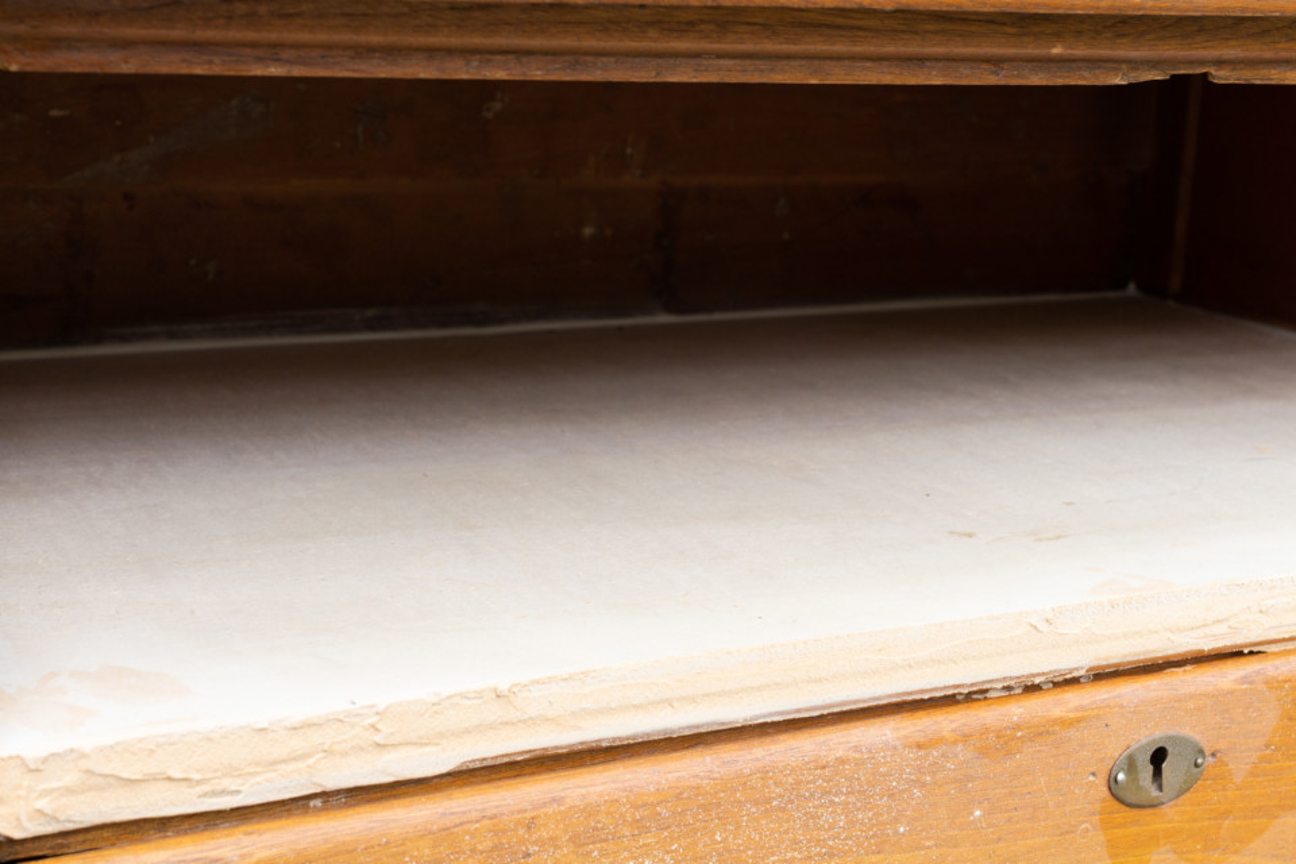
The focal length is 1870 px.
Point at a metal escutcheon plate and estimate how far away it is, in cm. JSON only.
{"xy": [1157, 770], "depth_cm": 73.8}
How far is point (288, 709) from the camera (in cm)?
62.2
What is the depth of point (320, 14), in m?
0.668
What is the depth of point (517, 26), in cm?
69.0
